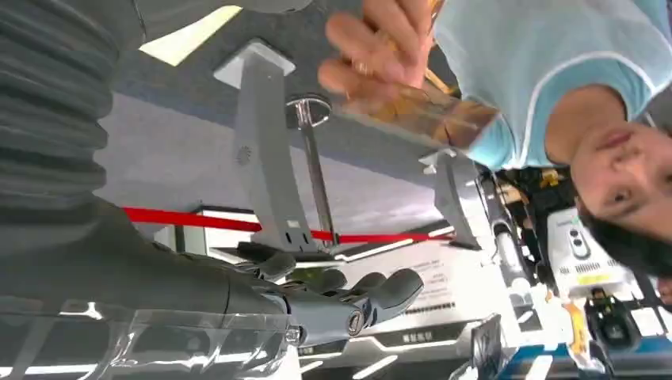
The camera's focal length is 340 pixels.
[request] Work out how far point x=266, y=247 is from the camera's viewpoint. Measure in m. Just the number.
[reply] 1.20
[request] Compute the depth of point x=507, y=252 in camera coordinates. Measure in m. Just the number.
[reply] 1.41
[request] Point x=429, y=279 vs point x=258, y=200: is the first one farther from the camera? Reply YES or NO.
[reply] YES
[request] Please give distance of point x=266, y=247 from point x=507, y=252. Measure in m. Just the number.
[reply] 0.98
